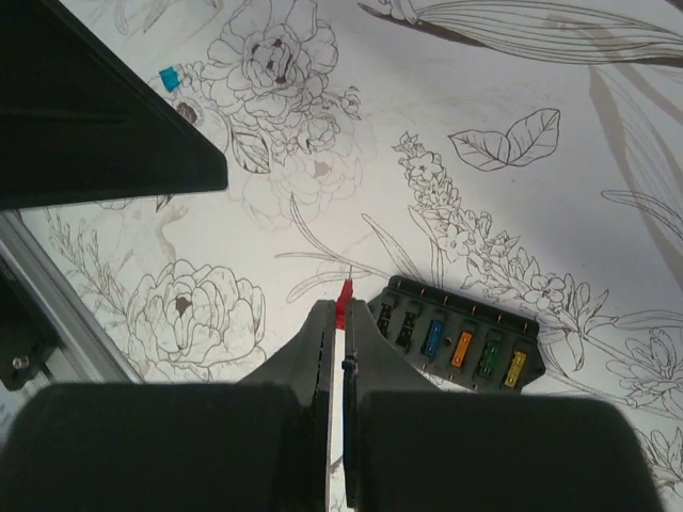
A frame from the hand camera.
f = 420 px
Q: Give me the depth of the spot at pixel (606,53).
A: 246 mm.
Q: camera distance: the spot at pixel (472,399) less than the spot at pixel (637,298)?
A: Yes.
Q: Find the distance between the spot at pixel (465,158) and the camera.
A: 269 mm.
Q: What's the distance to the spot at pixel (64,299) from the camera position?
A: 376 mm.
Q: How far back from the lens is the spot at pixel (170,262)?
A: 340 mm.
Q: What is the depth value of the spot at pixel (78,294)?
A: 371 mm.
